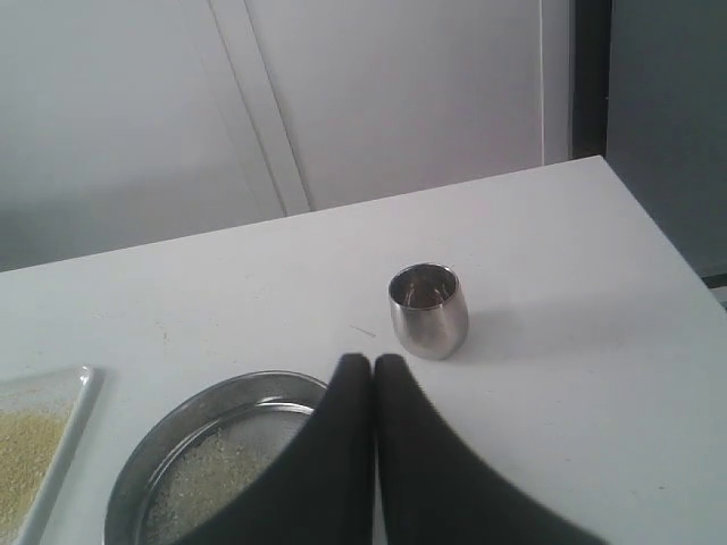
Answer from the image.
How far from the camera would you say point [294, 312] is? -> 26.0 inches.
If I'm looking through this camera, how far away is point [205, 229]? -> 52.3 inches.
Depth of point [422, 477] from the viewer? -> 3.0 inches.
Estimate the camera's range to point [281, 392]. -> 20.9 inches.
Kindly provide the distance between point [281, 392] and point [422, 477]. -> 18.7 inches.
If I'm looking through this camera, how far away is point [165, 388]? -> 23.8 inches.
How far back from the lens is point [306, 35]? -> 41.7 inches.
